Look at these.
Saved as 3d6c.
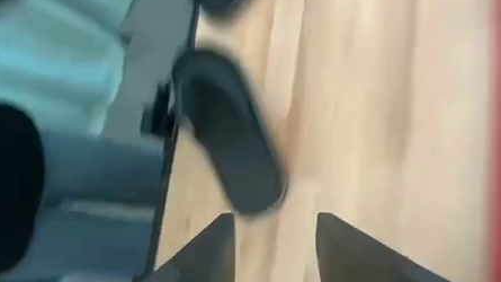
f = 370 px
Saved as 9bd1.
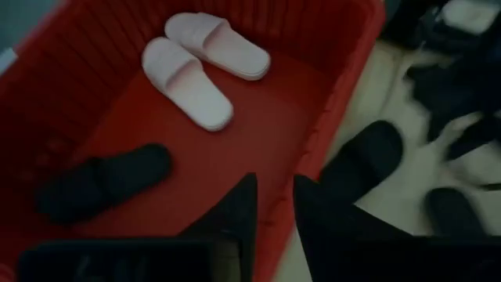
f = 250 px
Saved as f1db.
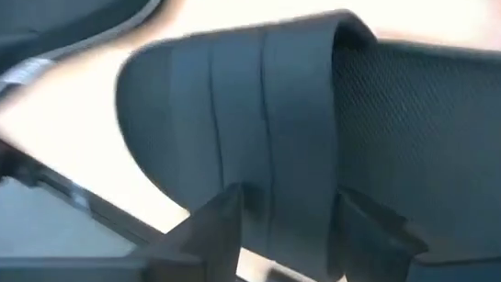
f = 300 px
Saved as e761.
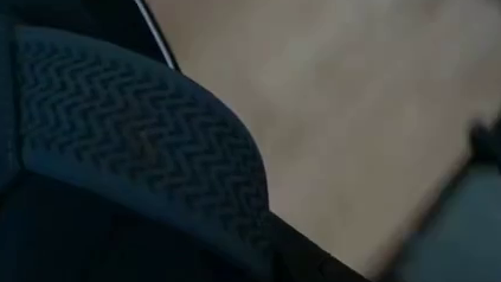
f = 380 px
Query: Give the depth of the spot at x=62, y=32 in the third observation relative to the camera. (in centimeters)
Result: 18.1
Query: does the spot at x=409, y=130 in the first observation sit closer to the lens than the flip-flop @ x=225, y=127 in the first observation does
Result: yes
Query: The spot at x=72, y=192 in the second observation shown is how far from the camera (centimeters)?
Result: 44.7
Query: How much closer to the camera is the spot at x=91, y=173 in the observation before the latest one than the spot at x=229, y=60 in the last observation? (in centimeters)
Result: 18.5
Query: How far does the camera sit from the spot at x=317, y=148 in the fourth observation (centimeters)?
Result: 42.7
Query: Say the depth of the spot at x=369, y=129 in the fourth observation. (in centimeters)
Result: 45.0
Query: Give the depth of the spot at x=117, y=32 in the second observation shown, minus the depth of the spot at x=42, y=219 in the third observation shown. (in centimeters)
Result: 22.7
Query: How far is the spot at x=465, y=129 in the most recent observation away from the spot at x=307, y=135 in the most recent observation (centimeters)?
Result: 21.4
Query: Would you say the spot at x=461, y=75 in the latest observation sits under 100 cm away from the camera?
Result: yes
